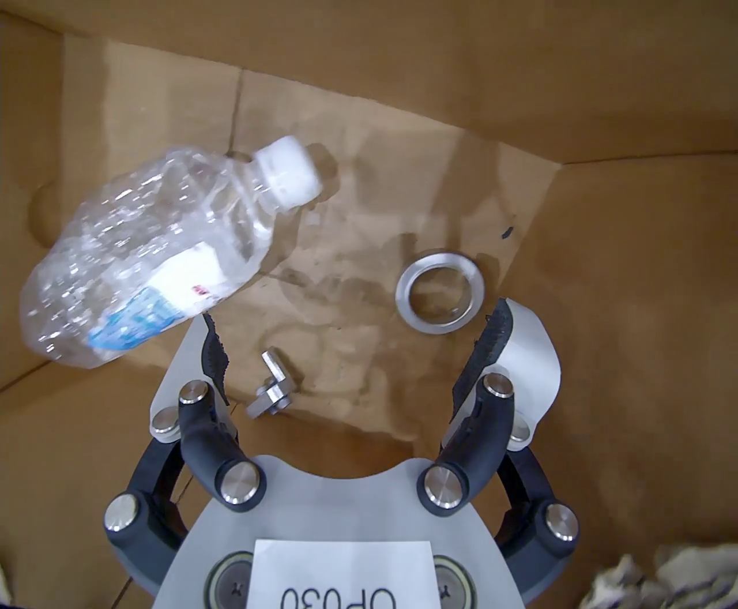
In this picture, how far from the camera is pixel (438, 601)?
10.5 cm

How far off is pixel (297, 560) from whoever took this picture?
12.2 cm

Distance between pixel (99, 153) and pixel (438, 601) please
80.1 cm

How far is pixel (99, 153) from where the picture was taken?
52.9 cm

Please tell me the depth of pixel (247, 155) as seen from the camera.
49.9 cm

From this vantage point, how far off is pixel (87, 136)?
52.0 cm

